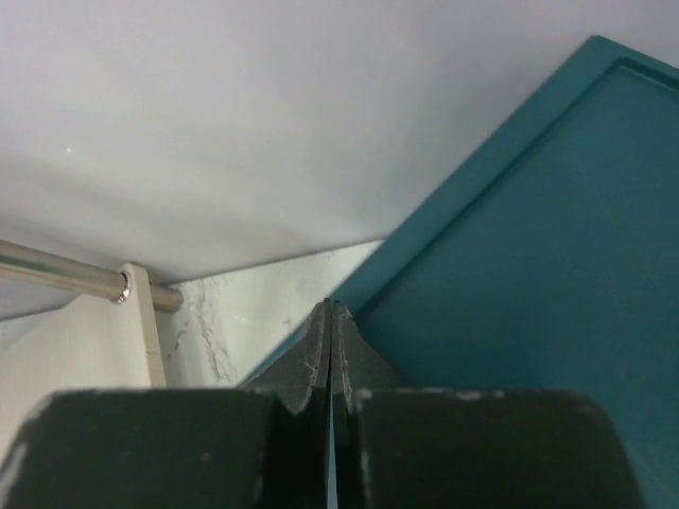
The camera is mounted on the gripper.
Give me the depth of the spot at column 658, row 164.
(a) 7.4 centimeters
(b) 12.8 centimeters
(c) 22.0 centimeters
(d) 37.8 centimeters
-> b
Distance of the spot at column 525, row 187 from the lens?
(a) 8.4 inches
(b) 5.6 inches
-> b
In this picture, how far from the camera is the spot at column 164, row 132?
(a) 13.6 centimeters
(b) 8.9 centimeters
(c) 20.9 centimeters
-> c
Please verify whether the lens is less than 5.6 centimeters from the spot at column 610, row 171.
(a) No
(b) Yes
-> a
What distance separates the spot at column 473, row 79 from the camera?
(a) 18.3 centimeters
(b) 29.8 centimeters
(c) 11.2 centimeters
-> a
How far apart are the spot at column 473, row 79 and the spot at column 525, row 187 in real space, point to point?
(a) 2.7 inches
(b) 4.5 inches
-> a
